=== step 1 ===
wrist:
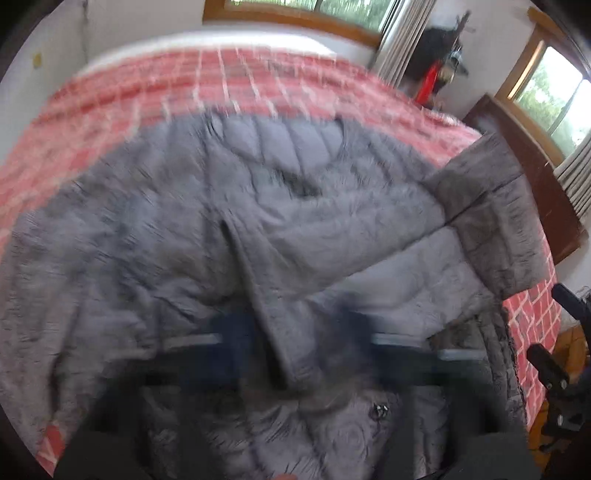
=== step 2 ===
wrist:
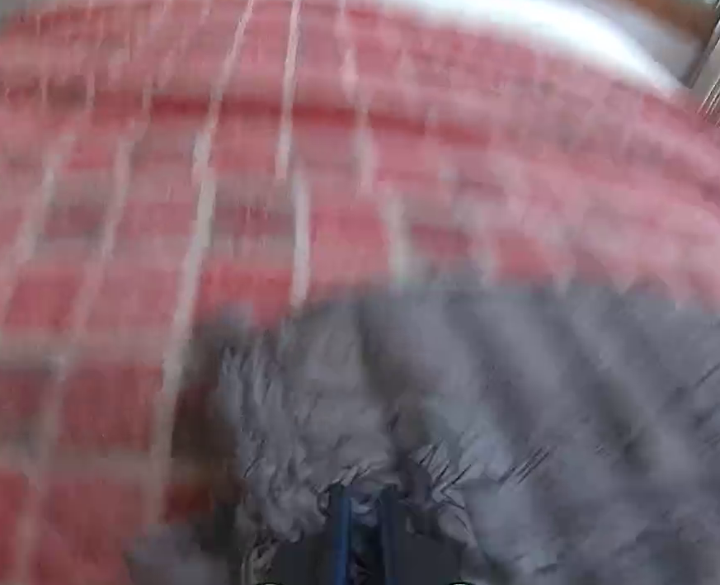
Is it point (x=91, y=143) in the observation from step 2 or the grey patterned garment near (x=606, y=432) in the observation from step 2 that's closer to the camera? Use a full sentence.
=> Of point (x=91, y=143) in the observation from step 2 and the grey patterned garment near (x=606, y=432) in the observation from step 2, the lower depth value goes to the grey patterned garment near (x=606, y=432) in the observation from step 2.
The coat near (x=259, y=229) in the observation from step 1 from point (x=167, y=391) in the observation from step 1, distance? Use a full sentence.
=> The 3D distance between the coat near (x=259, y=229) in the observation from step 1 and point (x=167, y=391) in the observation from step 1 comes to 11.1 cm.
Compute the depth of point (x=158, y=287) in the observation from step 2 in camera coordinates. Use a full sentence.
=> Point (x=158, y=287) in the observation from step 2 lies at roughly 21.2 cm from the camera.
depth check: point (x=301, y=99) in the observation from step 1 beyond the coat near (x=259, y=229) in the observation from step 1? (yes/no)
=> Yes.
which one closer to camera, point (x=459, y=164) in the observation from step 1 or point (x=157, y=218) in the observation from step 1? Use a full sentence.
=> Of point (x=459, y=164) in the observation from step 1 and point (x=157, y=218) in the observation from step 1, the lower depth value goes to point (x=157, y=218) in the observation from step 1.
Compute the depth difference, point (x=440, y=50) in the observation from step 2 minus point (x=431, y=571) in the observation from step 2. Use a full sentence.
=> From the viewpoint, point (x=440, y=50) in the observation from step 2 is farther than point (x=431, y=571) in the observation from step 2 by approximately 38.0 cm.
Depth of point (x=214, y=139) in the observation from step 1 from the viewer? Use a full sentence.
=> The image puts point (x=214, y=139) in the observation from step 1 at a depth of 19.9 cm.
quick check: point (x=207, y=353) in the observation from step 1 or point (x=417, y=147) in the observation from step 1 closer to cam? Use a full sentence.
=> Point (x=207, y=353) in the observation from step 1 and point (x=417, y=147) in the observation from step 1 differ in depth, and the closer of them is point (x=207, y=353) in the observation from step 1.
